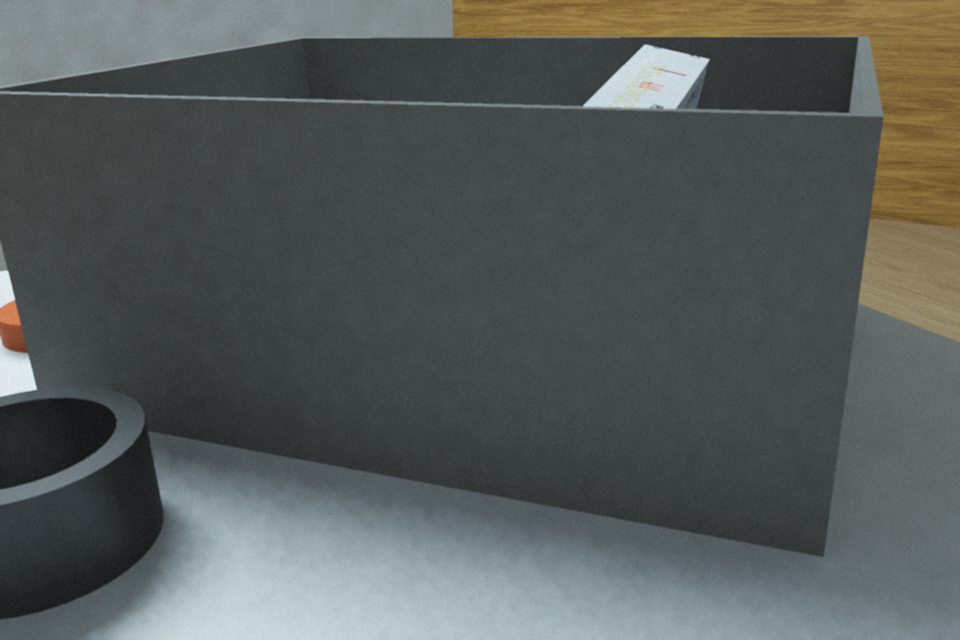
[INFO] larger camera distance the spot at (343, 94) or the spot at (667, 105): spot at (343, 94)
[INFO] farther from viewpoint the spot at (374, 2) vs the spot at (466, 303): spot at (374, 2)
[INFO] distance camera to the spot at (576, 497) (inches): 15.0
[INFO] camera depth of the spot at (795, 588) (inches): 13.1
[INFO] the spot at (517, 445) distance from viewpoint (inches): 15.0
